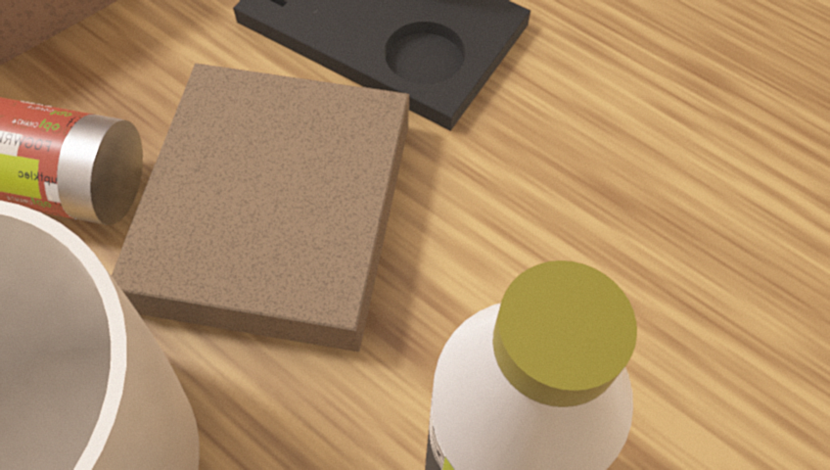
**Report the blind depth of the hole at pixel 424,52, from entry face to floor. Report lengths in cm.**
1

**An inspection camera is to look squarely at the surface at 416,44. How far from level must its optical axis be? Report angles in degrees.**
90

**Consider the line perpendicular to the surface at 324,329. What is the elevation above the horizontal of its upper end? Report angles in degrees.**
1

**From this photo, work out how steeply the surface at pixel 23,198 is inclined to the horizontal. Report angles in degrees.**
79

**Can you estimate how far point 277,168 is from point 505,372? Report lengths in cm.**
21

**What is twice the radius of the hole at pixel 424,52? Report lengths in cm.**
4

